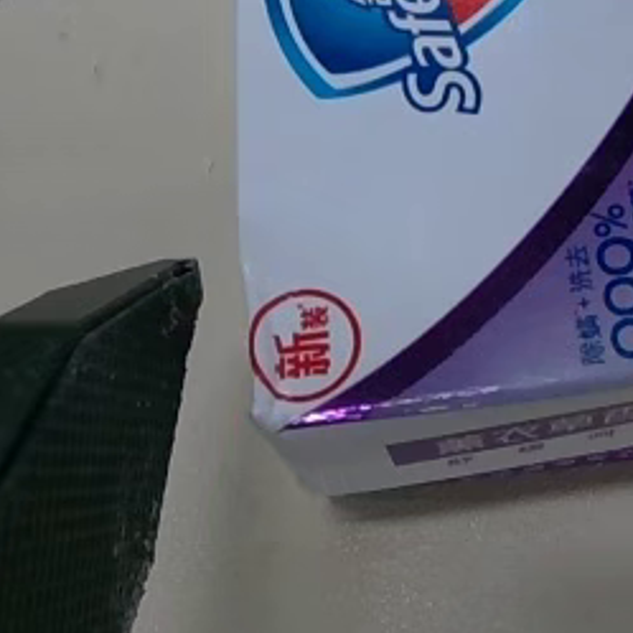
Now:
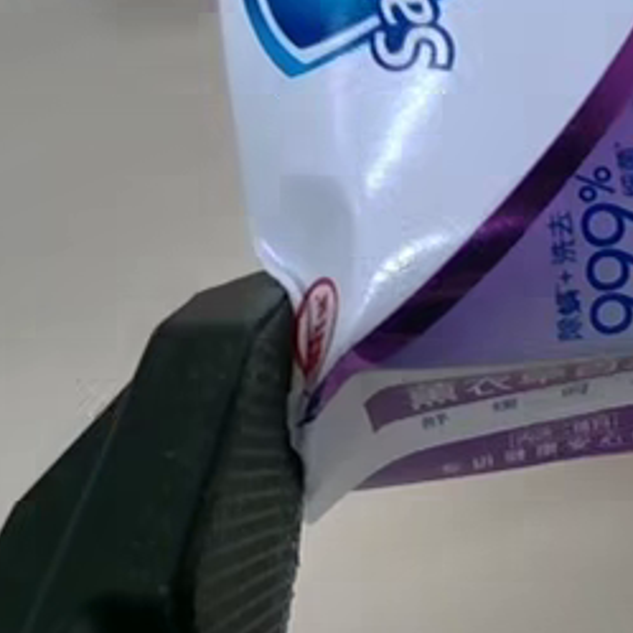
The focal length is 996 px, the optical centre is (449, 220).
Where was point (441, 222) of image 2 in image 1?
moved
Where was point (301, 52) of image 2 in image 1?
moved
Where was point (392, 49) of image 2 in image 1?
moved
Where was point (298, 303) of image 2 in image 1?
on the gripper
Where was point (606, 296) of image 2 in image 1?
moved
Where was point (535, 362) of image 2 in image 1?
moved
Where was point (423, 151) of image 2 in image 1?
moved
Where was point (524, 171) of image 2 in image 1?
moved
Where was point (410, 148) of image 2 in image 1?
moved
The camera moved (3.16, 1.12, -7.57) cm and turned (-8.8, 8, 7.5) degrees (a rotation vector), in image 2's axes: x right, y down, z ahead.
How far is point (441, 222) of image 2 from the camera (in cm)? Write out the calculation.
Match in image 1: it moved, so can't triangulate
Estimated depth ≈ 7.9 cm
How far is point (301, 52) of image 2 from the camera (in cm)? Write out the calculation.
Match in image 1: it moved, so can't triangulate
Estimated depth ≈ 9.1 cm
